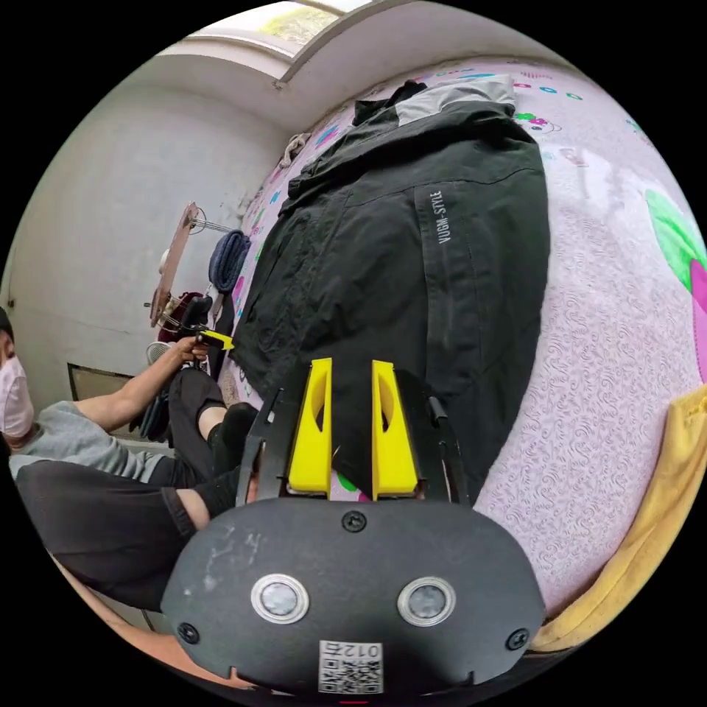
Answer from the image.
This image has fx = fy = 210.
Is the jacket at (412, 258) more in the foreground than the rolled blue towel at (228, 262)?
yes

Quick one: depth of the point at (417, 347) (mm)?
229

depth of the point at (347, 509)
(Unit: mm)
47

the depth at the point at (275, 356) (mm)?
462

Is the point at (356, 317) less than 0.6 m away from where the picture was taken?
yes

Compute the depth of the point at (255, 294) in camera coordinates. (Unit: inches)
26.2

